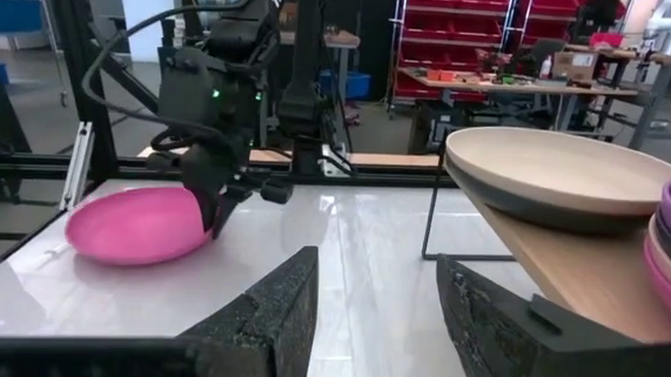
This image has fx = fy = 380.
Say whether the spot at pixel column 606, row 4 is located less than 1 meter from the camera that shot this. (yes/no)
Answer: No.
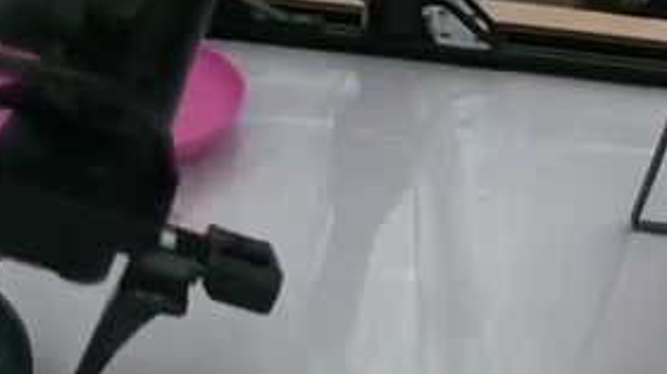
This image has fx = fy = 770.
Say whether the spot at pixel column 110, row 172 is located less than 0.5 meters from the camera that shot this. (yes/no)
Answer: Yes.
